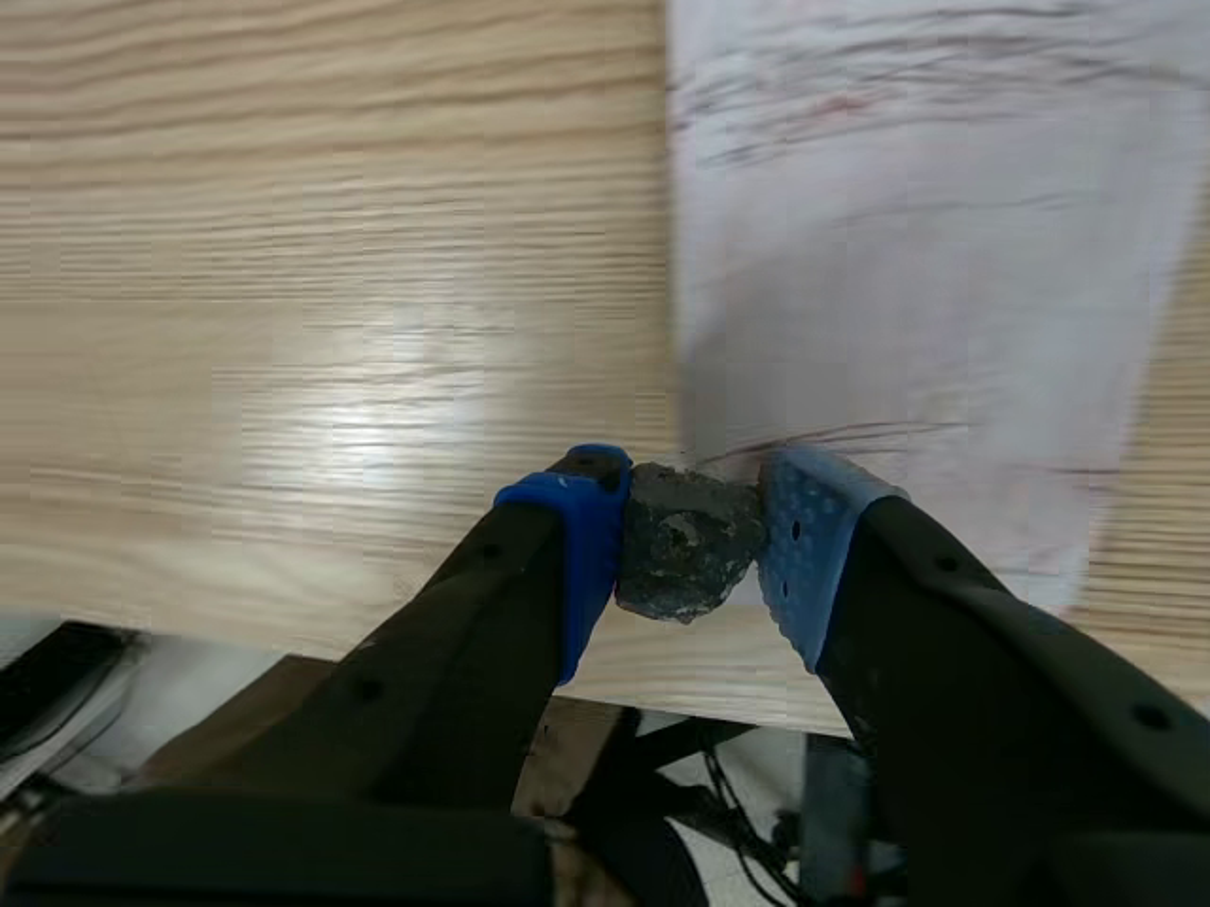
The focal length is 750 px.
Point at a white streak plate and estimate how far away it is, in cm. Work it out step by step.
Pixel: (906, 244)
Opposite edges: (675, 307), (1163, 307)
Apparent size = 1163 - 675 = 488 px
True size ~ 6.1 cm
Distance = focal length * true size / apparent size = 750 * 6.1 / 488 = 9.4 cm
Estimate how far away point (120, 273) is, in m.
0.147
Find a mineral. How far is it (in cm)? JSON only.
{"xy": [685, 541], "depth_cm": 12.7}
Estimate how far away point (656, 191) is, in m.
0.111
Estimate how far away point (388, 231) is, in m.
0.126
